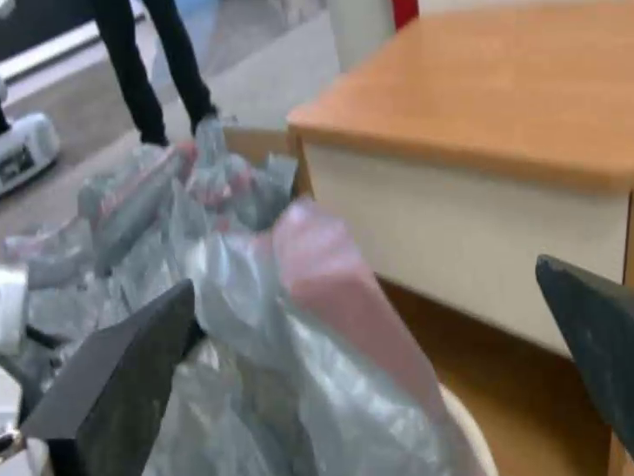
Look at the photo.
is the surface at (519, 280) further away than 8.6 inches from cam
Return a boolean. -> True
depth of the surface at (566, 452) -> Around 22.0 inches
checking depth order, the surface at (470, 287) or the surface at (508, 351) nearer the camera? -> The surface at (470, 287)
